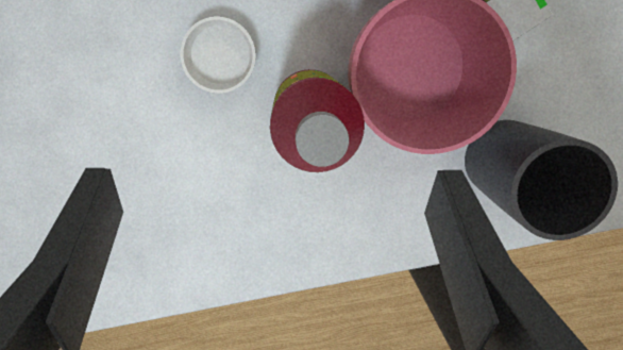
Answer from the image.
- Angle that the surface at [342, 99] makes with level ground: 58 degrees
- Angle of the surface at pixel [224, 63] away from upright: 90 degrees
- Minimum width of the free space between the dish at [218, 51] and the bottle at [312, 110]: 2.6cm
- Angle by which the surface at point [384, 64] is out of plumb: 90 degrees
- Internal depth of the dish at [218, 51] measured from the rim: 1.6cm
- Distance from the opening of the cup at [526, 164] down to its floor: 9.1cm
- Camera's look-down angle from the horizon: 74 degrees
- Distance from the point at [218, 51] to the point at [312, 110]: 15.1cm
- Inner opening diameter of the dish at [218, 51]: 5.7cm
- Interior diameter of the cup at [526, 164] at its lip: 6.6cm
